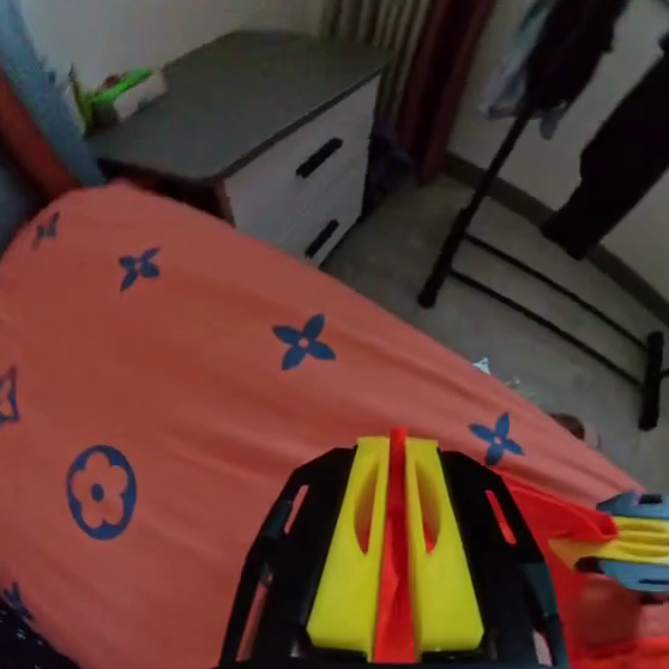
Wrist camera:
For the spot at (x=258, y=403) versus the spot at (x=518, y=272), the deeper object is the spot at (x=518, y=272).
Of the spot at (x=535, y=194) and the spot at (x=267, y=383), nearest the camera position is the spot at (x=267, y=383).
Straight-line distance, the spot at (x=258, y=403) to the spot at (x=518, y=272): 1.005 meters.
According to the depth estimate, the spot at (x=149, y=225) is 0.304 meters from the camera.
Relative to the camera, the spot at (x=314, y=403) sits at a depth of 0.236 meters.
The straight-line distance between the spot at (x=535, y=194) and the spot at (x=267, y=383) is 1.183 meters.
